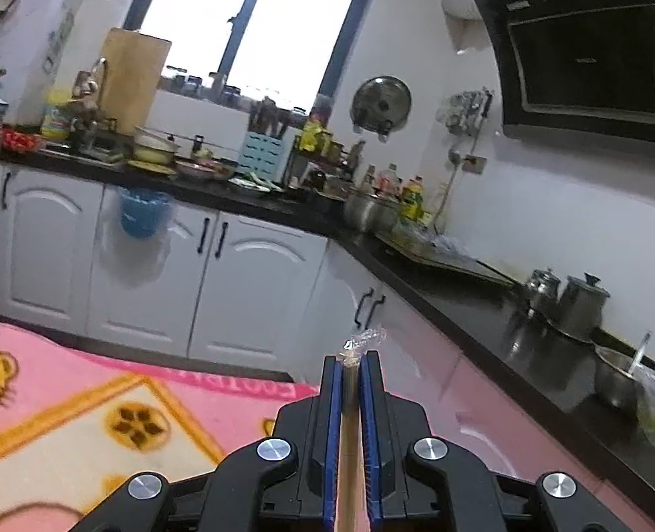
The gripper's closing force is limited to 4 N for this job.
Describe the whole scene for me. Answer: A kitchen with white cabinets and a long dark counter that turns a corner, crowded with pots, bottles and bowls under a bright window. A pink and yellow patterned cloth is in the lower left, and a black gripper at the bottom holds a thin, light brown stick.
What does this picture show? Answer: It shows a cluttered home kitchen seen from behind a black gripper holding a thin stick.
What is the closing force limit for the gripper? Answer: The closing force limit is 4 N.
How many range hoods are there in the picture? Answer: There is one range hood.
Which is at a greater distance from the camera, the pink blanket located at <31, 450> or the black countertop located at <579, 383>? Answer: The black countertop is more distant.
